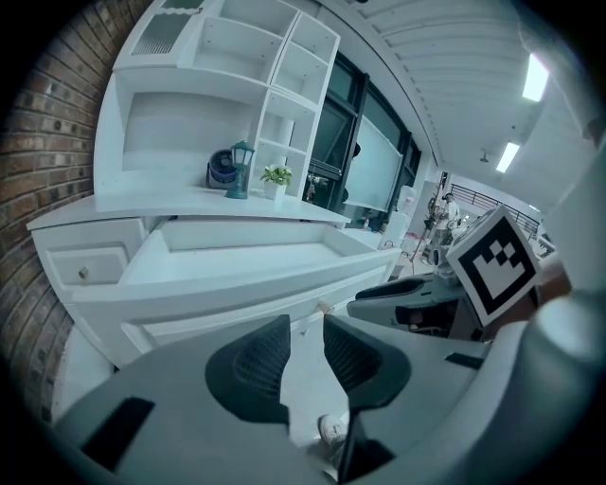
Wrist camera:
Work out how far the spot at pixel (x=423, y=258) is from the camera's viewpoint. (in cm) 285.8 cm
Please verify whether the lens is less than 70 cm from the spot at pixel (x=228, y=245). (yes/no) yes
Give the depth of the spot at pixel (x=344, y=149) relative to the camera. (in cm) 153.9 cm
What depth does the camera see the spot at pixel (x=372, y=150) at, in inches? 72.8 in
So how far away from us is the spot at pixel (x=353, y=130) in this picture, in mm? 1435 mm
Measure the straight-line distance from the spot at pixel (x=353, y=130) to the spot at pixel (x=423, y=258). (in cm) 316.7 cm
